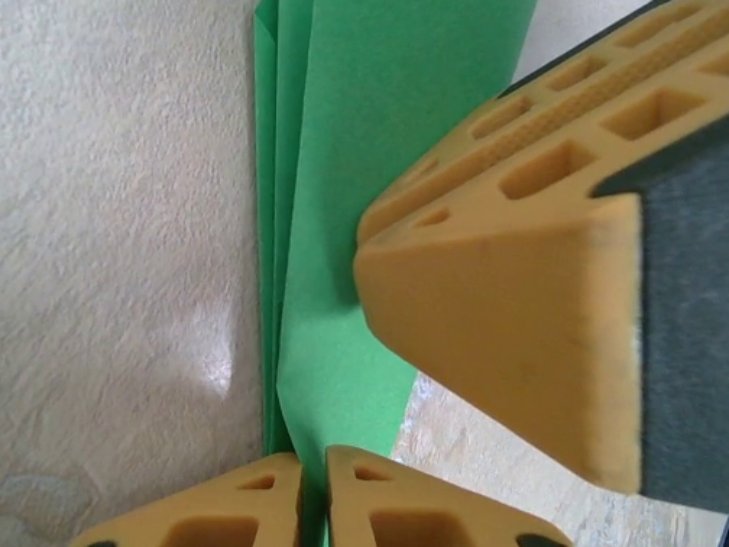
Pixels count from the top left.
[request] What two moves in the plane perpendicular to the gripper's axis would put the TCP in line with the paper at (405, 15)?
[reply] right 1.5 cm, up 6.8 cm
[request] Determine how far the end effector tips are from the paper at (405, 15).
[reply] approximately 7.7 cm
